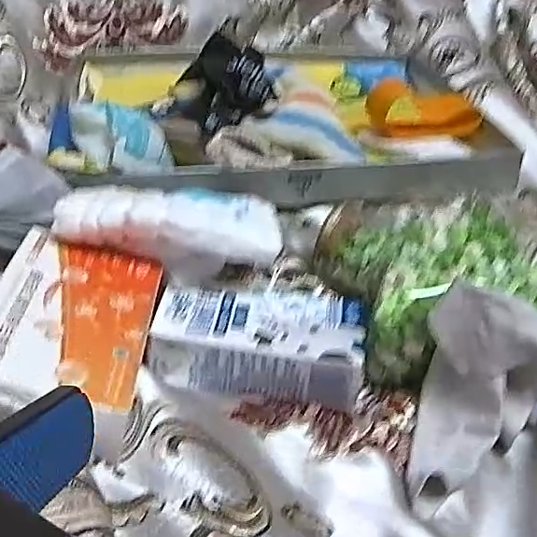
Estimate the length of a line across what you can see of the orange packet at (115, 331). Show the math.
True size ≈ 4.0 cm
Opposite edges: (62, 319), (146, 338)
Size in the image = √((146 − 62)² + (338 − 319)²) = 86 px
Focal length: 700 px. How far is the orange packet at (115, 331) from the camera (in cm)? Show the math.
Depth = focal length × true size / size in the image = 700 × 4.0 / 86 = 32.6 cm
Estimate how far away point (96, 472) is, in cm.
24.7
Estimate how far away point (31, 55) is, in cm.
61.7
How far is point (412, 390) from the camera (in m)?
0.377
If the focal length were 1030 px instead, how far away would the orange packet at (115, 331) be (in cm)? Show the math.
Depth = focal length × true size / size in the image = 1030 × 4.0 / 86 = 47.9 cm
